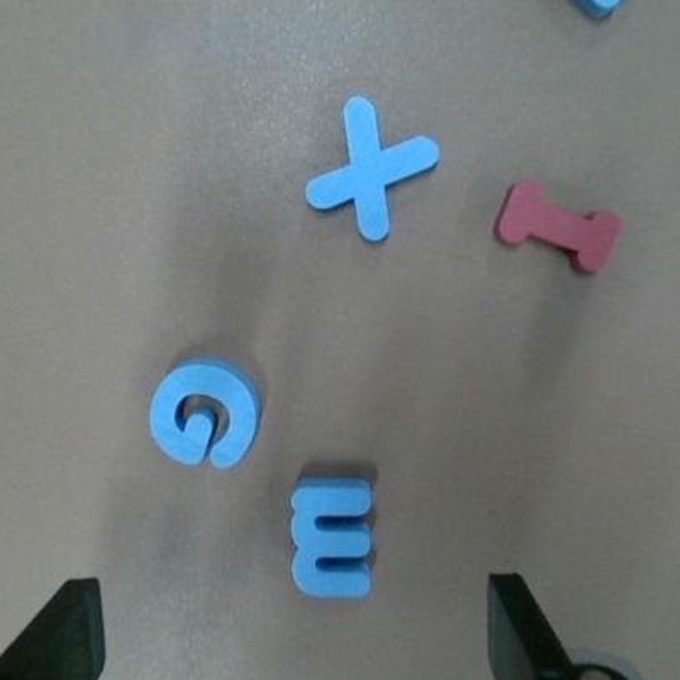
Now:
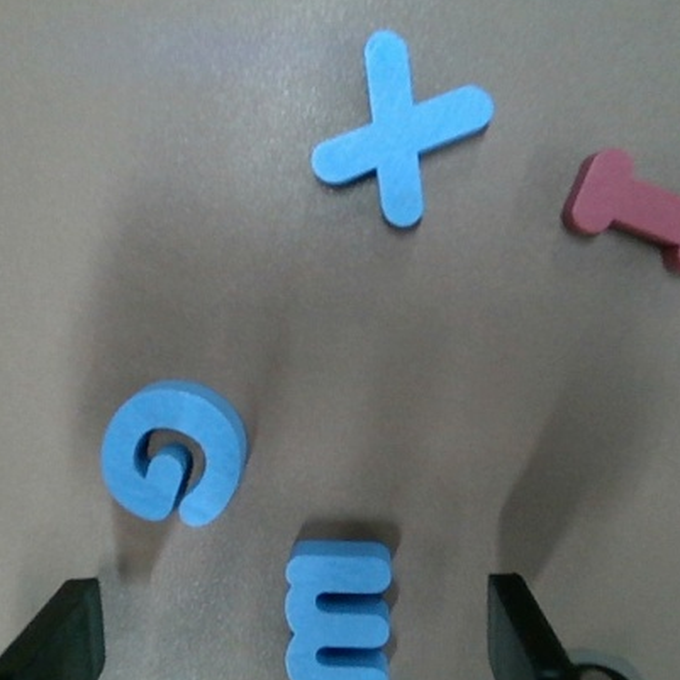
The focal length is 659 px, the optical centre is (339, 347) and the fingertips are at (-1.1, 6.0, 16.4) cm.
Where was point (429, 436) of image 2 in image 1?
[399, 399]
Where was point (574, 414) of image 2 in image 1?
[507, 380]
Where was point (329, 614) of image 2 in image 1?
[325, 532]
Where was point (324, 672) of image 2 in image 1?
[322, 576]
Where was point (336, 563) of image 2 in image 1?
[329, 494]
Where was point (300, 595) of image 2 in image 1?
[302, 518]
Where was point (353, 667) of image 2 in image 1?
[344, 572]
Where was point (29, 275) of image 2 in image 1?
[90, 279]
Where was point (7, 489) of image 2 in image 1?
[76, 443]
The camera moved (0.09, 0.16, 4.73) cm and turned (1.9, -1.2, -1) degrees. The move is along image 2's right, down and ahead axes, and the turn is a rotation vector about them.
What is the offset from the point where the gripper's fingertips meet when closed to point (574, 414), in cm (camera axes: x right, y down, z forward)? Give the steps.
In image 1: (507, 380)
Lens distortion: small
Without the rotation = (507, 380) rotated by (-1.9, 1.2, 1) degrees = (521, 405)
Parallax in x = 521 − 574 = -53 px
Pixels from centre = 521 − 339 = 182 px
Depth = (focal length × move right − pixels from centre × move ahead) ÷ parallax = (659 × 0.09 − 182 × 4.73) ÷ (-53) = (59.31 − 860.86) ÷ (-53) = -801.55 ÷ (-53) = 15.1 cm
Right of the camera = (x − centre x) × depth ÷ focal length = (574 − 339) × 15.1 ÷ 659 = 5.4 cm
Down from the camera = (y − centre y) × depth ÷ focal length = (414 − 347) × 15.1 ÷ 659 = 1.5 cm
Offset = (right, down, depth) − fingertips = (5.4, 1.5, 15.1) − (-1.1, 6.0, 16.4) = (6.5, -4.5, -1.3) cm
Is that point where the fingertips would close? no
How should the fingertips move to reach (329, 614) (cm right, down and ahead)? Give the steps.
In image 1: (325, 532)
Lens distortion: small
Without the rotation = (325, 532) rotated by (-1.9, 1.2, 1) degrees = (335, 556)
Parallax in y = 556 − 614 = -58 px
Pixels from centre = 556 − 347 = 209 px
Depth = (focal length × move down − pixels from centre × move ahead) ÷ parallax = (659 × 0.16 − 209 × 4.73) ÷ (-58) = (105.44 − 988.57) ÷ (-58) = -883.13 ÷ (-58) = 15.2 cm
Right of the camera = (x − centre x) × depth ÷ focal length = (329 − 339) × 15.2 ÷ 659 = -0.2 cm
Down from the camera = (y − centre y) × depth ÷ focal length = (614 − 347) × 15.2 ÷ 659 = 6.2 cm
Offset = (right, down, depth) − fingertips = (-0.2, 6.2, 15.2) − (-1.1, 6.0, 16.4) = (0.9, 0.2, -1.2) cm
Is that point where the fingertips would close? yes
